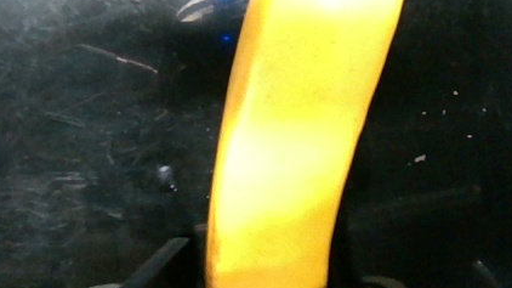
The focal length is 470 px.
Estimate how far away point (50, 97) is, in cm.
13.8
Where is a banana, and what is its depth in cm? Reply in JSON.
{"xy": [322, 18], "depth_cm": 10.2}
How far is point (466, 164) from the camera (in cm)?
15.8
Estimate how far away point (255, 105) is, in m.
0.11
